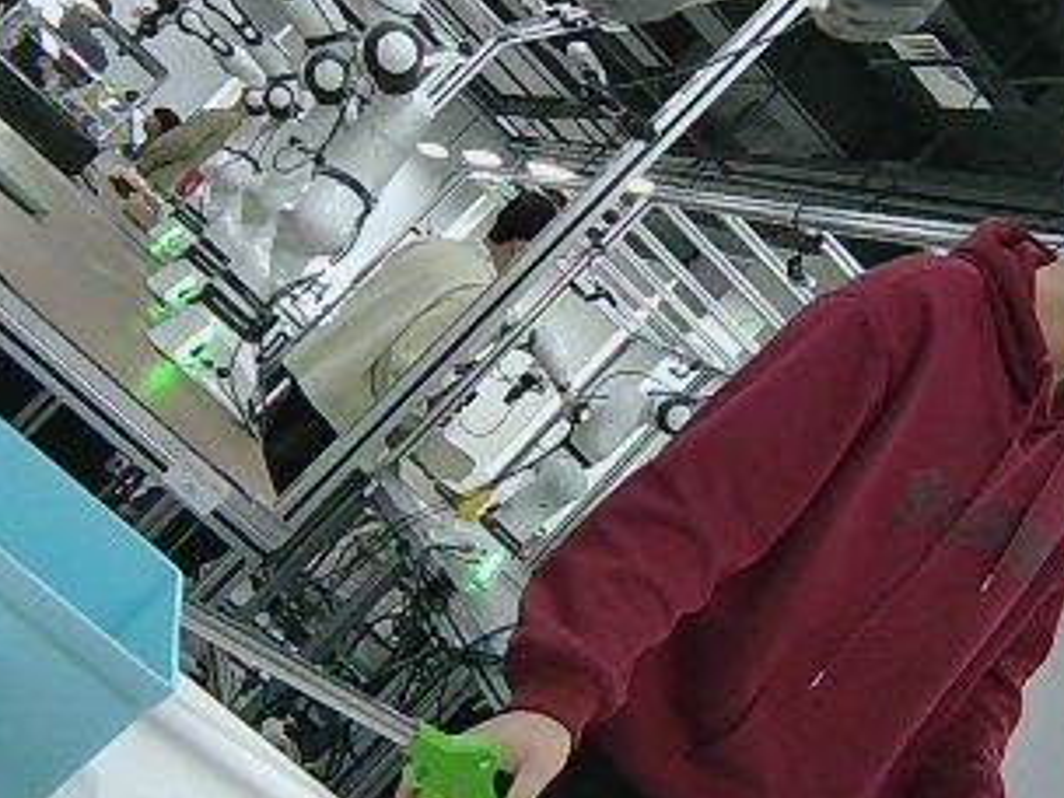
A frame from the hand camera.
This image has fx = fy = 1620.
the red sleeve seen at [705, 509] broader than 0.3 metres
no
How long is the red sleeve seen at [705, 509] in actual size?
Probably 0.47 metres.
